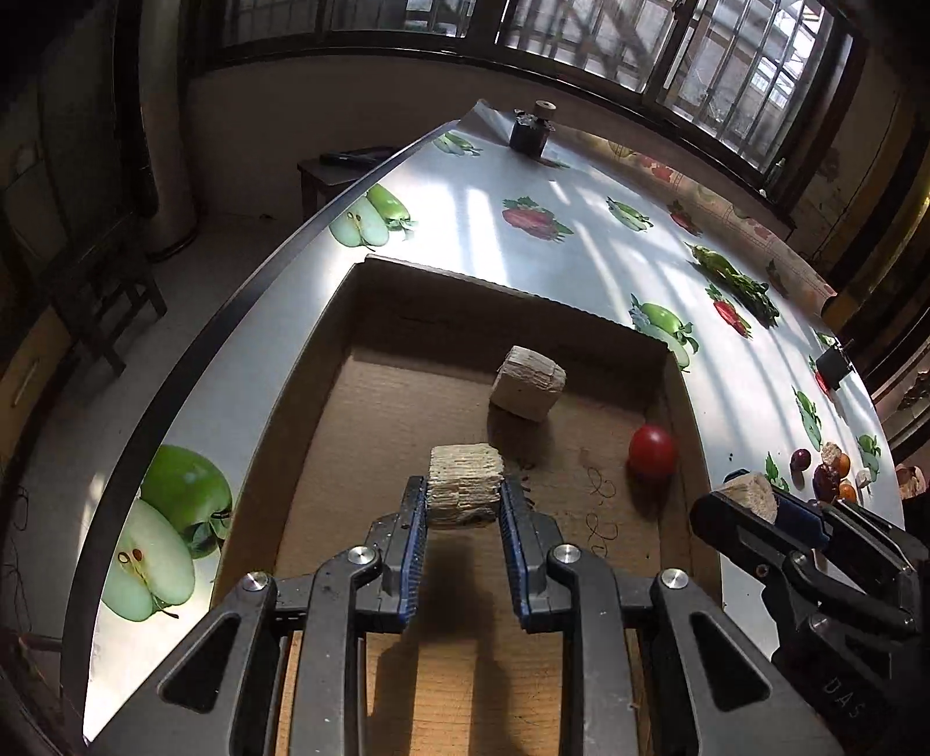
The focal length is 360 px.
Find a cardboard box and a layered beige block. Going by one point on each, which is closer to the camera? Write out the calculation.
Cardboard box: at (326, 361), depth ≈ 16.5 cm
Layered beige block: at (465, 483), depth ≈ 11.0 cm
Compare the depths: 11.0 < 16.5
Closer to the camera: layered beige block
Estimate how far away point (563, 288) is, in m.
0.271
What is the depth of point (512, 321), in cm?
20.2
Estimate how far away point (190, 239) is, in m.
1.232
